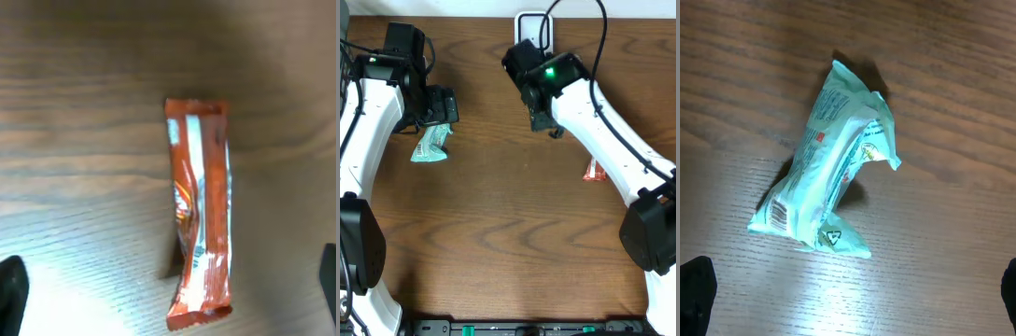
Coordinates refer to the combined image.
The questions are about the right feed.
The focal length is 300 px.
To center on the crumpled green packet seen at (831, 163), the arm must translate left.
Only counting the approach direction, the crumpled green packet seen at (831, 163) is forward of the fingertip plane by 8.2 centimeters.
